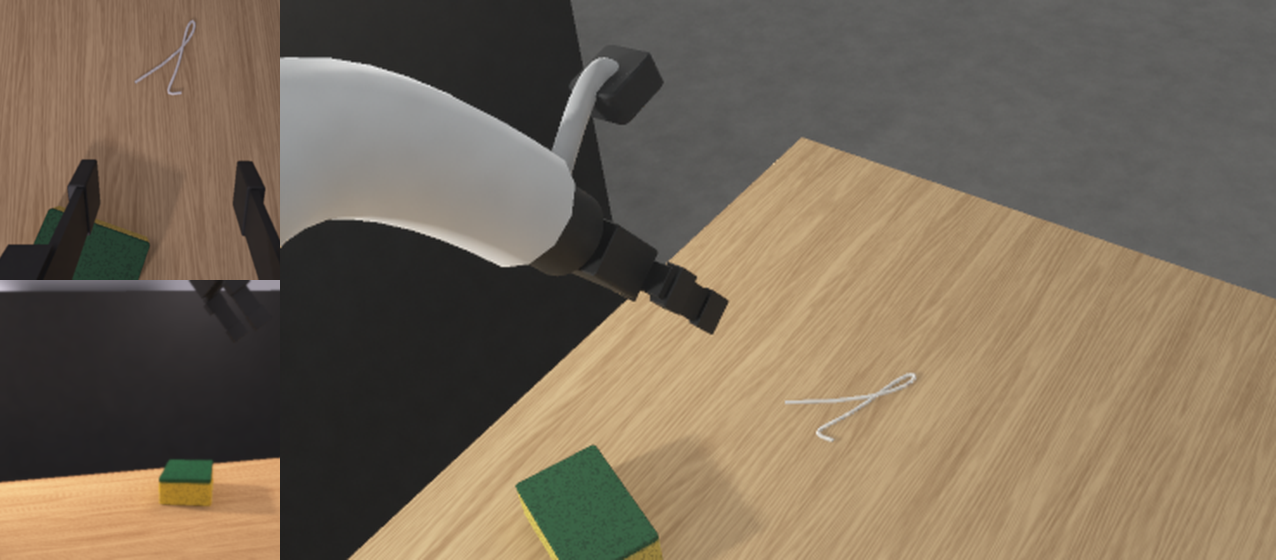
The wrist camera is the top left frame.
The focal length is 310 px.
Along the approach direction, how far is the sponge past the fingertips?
Approx. 118 millimetres
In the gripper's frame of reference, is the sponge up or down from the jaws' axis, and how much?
Down by 160 millimetres
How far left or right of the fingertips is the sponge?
Left by 68 millimetres
